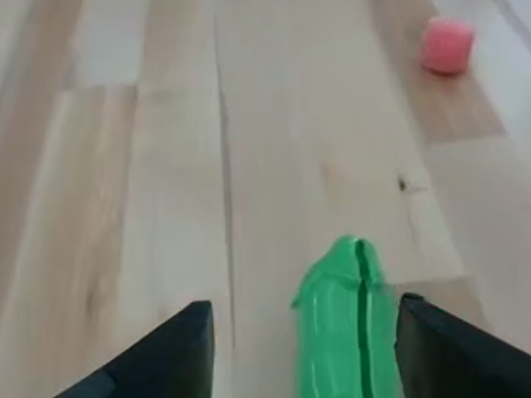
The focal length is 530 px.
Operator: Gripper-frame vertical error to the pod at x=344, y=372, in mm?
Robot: Move 34mm down.
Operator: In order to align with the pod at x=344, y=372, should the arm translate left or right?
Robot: Right, no doubt.
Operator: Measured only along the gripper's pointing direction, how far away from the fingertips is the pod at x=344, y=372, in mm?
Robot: About 31mm along the axis.
